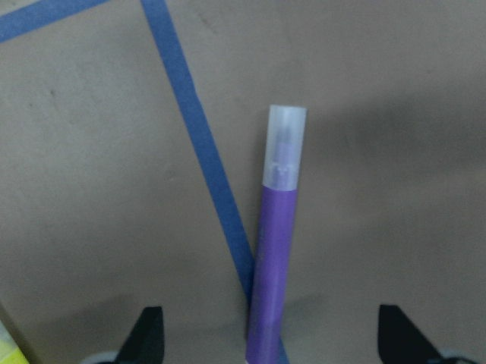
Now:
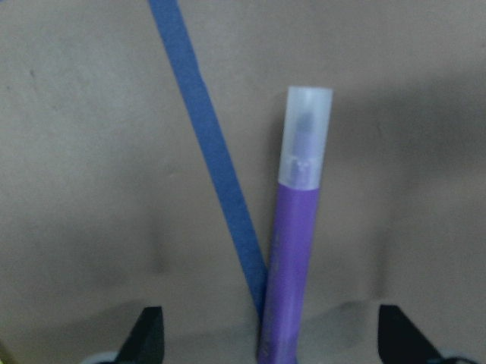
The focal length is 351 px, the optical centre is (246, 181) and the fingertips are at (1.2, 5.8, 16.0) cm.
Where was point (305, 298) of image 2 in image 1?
[288, 285]
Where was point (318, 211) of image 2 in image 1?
[297, 209]
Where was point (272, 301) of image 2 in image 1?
[259, 288]
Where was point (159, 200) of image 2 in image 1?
[161, 201]
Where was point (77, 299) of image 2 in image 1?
[87, 289]
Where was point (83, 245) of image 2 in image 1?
[94, 240]
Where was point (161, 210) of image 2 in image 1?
[162, 209]
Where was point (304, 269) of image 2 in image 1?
[286, 260]
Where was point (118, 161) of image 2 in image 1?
[126, 167]
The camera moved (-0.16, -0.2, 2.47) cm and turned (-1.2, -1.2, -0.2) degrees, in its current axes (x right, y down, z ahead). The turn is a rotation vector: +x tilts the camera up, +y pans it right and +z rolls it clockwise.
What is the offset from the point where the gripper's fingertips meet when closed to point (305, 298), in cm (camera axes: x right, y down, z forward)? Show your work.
Same point in image 1: (288, 285)
Lens distortion: small
Corrected for the turn = (288, 285) rotated by (1.2, 1.2, 0.2) degrees = (295, 277)
Disparity in y = 277 - 298 = -21 px
Pixels from centre = 277 - 181 = 96 px
Depth = (focal length * move down - pixels from centre * move ahead) / disparity = (351 * (-0.2) - 96 * 2.47) / (-21) = (-70.2 - 237.12) / (-21) = -307.32 / (-21) = 14.6 cm
Right of the camera = (x - centre x) * depth / focal length = (305 - 246) * 14.6 / 351 = 2.5 cm
Down from the camera = (y - centre y) * depth / focal length = (298 - 181) * 14.6 / 351 = 4.9 cm
From the fingertips = (right, down, depth) - fingertips = (2.5, 4.9, 14.6) - (1.2, 5.8, 16.0) = (1.3, -0.9, -1.4) cm
Would closing now pinch that exact spot? maybe
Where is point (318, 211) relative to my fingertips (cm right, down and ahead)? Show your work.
Same point in image 1: (297, 209)
Lens distortion: small
Corrected for the turn = (297, 209) rotated by (1.2, 1.2, 0.2) degrees = (304, 202)
Disparity in x = 304 - 318 = -14 px
Pixels from centre = 304 - 246 = 58 px
Depth = (focal length * move right - pixels from centre * move ahead) / disparity = (351 * (-0.16) - 58 * 2.47) / (-14) = (-56.16 - 143.26) / (-14) = -199.42 / (-14) = 14.2 cm
Right of the camera = (x - centre x) * depth / focal length = (318 - 246) * 14.2 / 351 = 2.9 cm
Down from the camera = (y - centre y) * depth / focal length = (211 - 181) * 14.2 / 351 = 1.2 cm
From the fingertips = (right, down, depth) - fingertips = (2.9, 1.2, 14.2) - (1.2, 5.8, 16.0) = (1.7, -4.6, -1.8) cm
Would closing now pinch that exact spot? no
